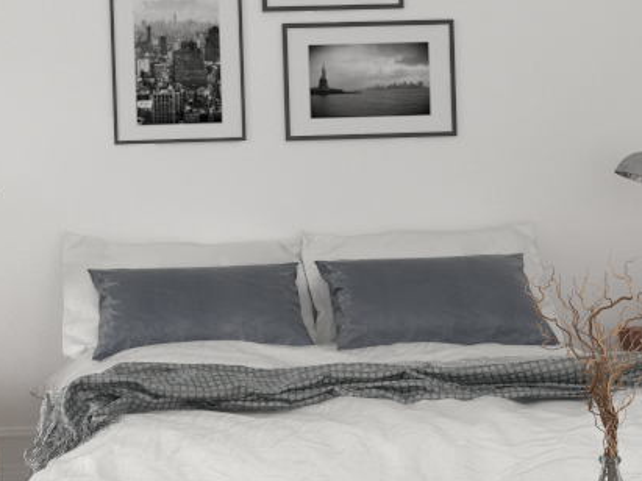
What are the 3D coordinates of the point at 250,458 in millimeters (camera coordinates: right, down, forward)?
(-175, 541, 3447)

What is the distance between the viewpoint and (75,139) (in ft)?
18.4

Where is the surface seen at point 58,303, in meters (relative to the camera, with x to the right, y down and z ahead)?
(-1.08, 0.26, 5.62)

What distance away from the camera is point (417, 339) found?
519 cm

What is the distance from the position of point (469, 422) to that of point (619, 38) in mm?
2855

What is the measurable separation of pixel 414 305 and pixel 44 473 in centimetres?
208

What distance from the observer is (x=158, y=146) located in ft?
18.7

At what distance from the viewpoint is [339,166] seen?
5.83 m

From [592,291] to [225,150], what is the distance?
1662 millimetres

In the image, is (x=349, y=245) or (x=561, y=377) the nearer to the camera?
(x=561, y=377)

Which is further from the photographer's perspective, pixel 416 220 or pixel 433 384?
pixel 416 220

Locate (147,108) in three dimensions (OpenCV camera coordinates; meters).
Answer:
(-0.71, -0.54, 5.67)

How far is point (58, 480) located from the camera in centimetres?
332

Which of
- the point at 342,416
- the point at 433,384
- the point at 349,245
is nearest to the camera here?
the point at 342,416

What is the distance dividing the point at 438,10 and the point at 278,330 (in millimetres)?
1650

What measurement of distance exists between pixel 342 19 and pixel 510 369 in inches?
88.7

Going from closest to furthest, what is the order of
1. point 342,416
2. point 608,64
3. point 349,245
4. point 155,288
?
point 342,416, point 155,288, point 349,245, point 608,64

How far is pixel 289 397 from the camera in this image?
3.92m

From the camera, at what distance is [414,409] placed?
381cm

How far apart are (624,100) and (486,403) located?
2.61 meters

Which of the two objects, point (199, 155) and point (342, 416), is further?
point (199, 155)

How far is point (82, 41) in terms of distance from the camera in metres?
5.62

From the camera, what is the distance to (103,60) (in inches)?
222
